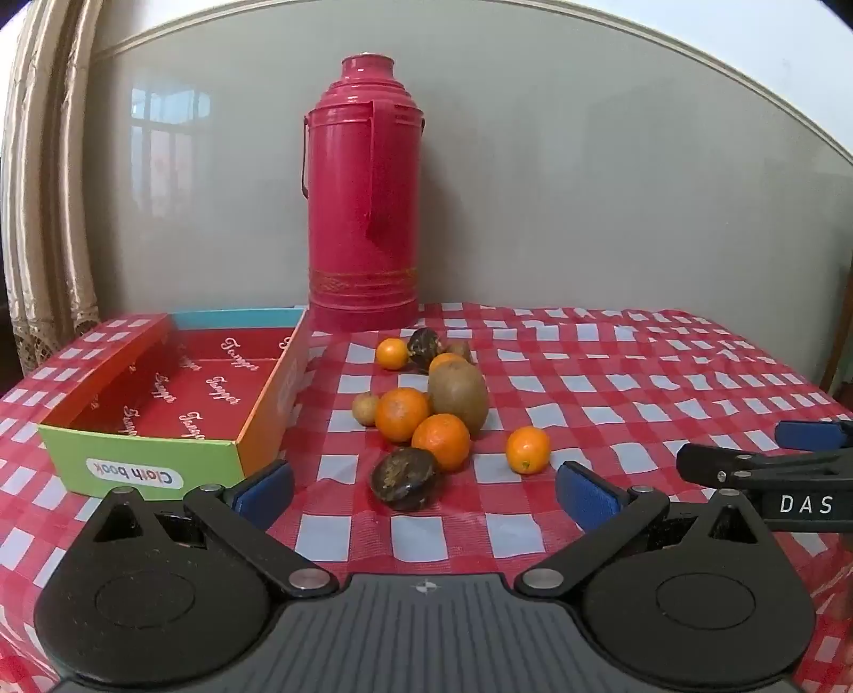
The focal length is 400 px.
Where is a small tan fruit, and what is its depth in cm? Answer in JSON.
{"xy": [365, 409], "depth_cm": 30.4}
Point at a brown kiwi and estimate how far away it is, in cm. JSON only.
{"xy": [458, 394], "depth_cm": 27.7}
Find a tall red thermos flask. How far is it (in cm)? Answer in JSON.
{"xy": [365, 196], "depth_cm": 41.6}
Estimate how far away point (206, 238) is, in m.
0.57
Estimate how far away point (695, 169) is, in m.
0.55
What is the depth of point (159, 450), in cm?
18.0
